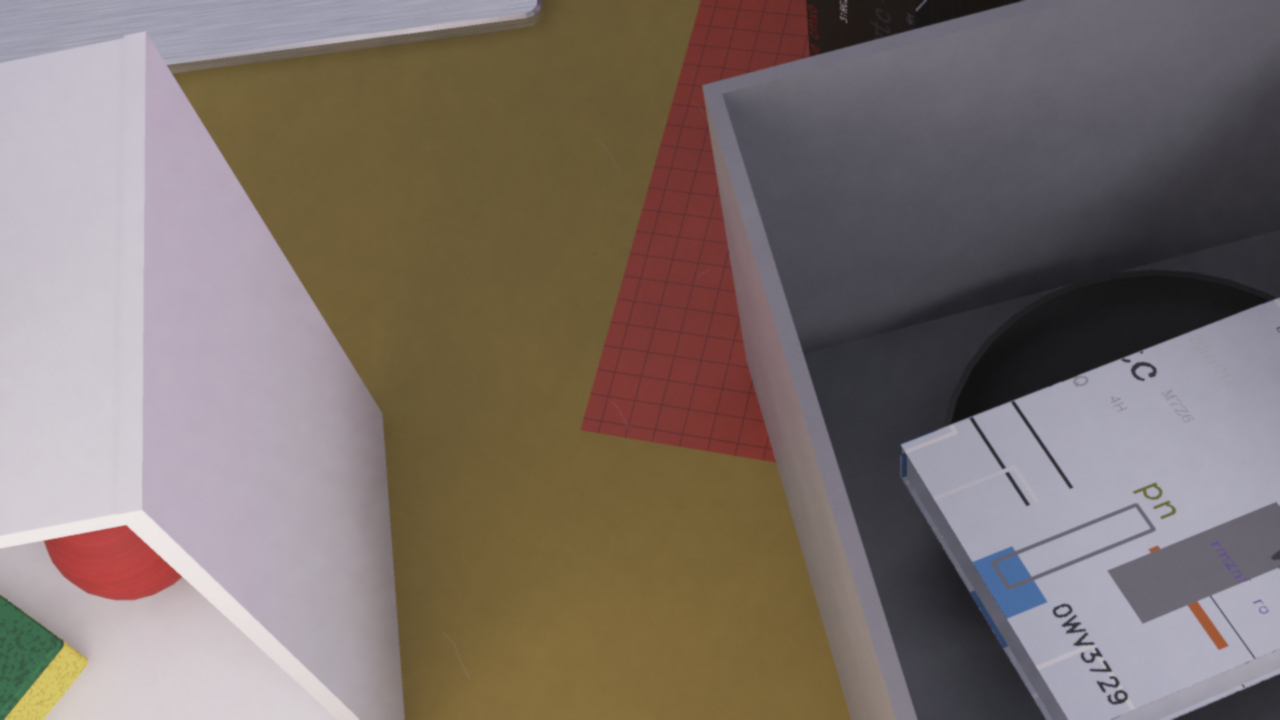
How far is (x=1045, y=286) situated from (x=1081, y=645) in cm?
23.0

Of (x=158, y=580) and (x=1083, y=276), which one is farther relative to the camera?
(x=1083, y=276)

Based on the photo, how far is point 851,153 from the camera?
25.77 inches

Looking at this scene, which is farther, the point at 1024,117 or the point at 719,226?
the point at 719,226

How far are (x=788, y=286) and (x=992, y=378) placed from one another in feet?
0.335

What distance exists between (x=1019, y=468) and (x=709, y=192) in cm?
25.7

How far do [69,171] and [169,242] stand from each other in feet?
0.127

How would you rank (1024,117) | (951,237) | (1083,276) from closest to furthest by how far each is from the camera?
(1024,117), (951,237), (1083,276)

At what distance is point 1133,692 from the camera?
595mm

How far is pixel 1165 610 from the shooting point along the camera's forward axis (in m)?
0.614

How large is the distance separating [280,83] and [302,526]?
14.69 inches

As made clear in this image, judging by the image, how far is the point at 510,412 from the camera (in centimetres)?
80.3

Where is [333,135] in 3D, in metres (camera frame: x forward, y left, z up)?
(0.899, 0.169, 0.124)

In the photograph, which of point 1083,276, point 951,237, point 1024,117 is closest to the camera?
point 1024,117

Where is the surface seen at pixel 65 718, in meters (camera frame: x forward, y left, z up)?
(0.750, 0.265, -0.165)

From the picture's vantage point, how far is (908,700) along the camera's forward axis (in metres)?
0.488

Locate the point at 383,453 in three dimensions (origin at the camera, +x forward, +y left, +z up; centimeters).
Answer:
(79.7, 12.6, -4.6)

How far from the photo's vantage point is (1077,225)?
2.440 ft

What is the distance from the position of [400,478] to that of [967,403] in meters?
0.274

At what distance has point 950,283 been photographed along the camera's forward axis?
764 millimetres

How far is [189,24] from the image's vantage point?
0.935 metres

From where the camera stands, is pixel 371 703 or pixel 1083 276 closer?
pixel 371 703

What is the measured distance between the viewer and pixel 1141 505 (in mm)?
643
